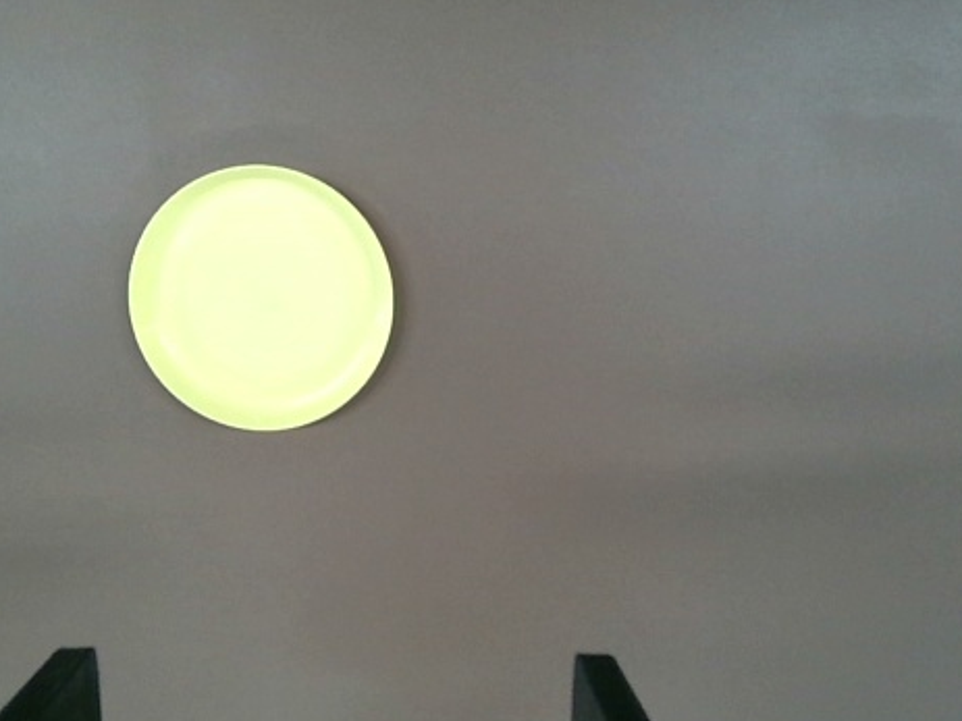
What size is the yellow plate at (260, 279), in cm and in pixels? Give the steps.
Actual span ≈ 18.5 cm
Edge pixels: (260, 165), (260, 429)
Span in the image = 429 - 165 = 264 px
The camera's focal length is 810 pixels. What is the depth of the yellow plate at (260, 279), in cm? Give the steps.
Depth = focal length · actual span / span in the image = 810 · 18.5 / 264 = 56.8 cm
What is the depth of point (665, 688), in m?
0.627
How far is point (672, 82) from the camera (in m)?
0.542
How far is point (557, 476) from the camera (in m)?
0.598
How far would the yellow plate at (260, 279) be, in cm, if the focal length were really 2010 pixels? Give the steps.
Depth = focal length · actual span / span in the image = 2010 · 18.5 / 264 = 140.9 cm
